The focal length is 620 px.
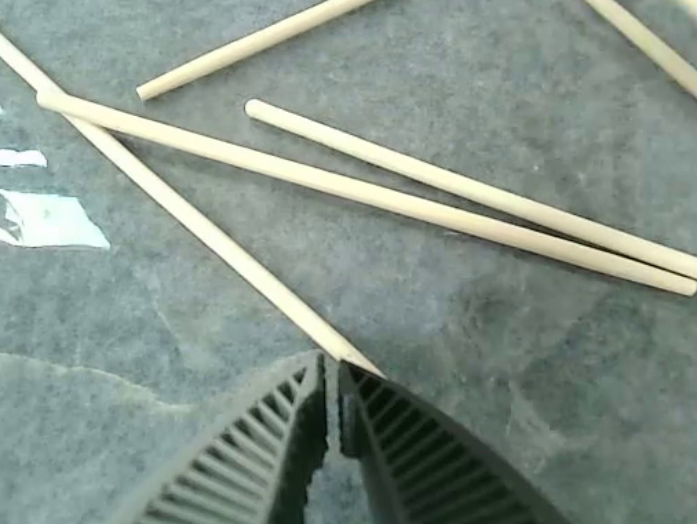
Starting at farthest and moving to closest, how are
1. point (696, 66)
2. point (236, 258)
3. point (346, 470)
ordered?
point (696, 66)
point (236, 258)
point (346, 470)

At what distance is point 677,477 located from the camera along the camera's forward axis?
0.149m

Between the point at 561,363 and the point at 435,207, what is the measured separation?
54 millimetres

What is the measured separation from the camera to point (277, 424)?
4.10 inches

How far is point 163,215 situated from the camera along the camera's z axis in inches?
7.09

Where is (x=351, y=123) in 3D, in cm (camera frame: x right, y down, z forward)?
(0.1, -4.2, 19.1)

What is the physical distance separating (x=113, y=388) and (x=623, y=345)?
13.3 centimetres

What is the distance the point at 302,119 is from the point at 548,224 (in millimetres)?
79

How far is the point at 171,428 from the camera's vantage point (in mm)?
158

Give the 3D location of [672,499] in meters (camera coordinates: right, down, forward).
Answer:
(0.079, 0.058, 0.147)

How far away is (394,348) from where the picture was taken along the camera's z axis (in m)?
0.164

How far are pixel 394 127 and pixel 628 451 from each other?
111mm

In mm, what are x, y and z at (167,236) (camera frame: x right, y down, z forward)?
(-51, -7, 178)

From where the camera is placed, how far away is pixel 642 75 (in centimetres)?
19.4

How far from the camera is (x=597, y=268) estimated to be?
168 millimetres

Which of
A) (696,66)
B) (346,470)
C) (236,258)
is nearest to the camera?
(346,470)

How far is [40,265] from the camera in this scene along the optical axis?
0.176 metres

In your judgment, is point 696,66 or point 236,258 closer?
point 236,258

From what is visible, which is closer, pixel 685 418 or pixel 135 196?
pixel 685 418

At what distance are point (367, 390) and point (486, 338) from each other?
0.184ft

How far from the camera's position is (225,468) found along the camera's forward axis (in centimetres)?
9.3

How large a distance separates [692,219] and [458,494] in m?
0.129
